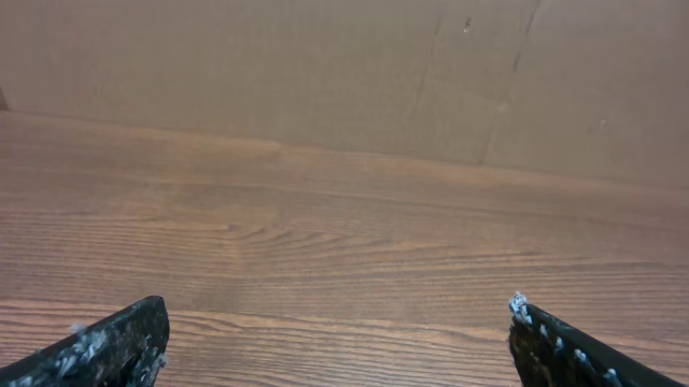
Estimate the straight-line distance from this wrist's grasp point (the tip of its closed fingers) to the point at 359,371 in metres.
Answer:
0.197

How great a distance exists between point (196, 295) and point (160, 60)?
41.8 cm

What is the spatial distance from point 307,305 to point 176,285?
4.66 inches

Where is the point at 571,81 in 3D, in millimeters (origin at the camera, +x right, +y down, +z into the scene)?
(382, -191, 587)

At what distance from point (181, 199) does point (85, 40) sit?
0.330 meters

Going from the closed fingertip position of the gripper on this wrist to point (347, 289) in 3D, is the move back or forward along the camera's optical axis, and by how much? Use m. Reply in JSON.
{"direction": "forward", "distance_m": 0.239}

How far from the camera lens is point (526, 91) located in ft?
1.946

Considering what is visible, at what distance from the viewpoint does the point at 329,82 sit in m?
0.574

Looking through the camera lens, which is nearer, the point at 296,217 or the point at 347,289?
the point at 347,289

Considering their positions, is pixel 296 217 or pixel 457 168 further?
pixel 457 168

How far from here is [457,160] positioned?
649 mm

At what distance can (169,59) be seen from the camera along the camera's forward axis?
0.547 meters

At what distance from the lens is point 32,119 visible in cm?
55.9

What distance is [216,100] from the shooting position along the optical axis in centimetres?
58.1

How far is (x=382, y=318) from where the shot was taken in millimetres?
309

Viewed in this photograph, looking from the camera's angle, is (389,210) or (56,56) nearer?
(389,210)

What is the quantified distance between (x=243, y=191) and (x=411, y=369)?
29.7 centimetres

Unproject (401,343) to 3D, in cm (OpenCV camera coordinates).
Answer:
(4.6, 12.4, 29.0)

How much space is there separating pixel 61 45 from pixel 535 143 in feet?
2.638

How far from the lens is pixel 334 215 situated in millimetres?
438

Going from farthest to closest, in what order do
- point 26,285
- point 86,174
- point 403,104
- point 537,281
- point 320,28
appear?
point 403,104 → point 320,28 → point 86,174 → point 537,281 → point 26,285

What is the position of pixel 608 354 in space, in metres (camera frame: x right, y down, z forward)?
(0.050, 0.031, 0.066)

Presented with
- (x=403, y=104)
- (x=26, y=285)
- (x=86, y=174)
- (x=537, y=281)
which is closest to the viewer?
(x=26, y=285)

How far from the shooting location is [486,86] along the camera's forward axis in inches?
23.09

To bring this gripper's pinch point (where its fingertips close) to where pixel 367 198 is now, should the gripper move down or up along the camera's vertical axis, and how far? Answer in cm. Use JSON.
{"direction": "up", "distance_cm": 2.8}

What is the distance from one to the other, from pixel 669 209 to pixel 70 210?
0.882 m

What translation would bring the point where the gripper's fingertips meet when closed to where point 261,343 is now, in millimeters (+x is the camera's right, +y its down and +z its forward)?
(-65, 83, 177)
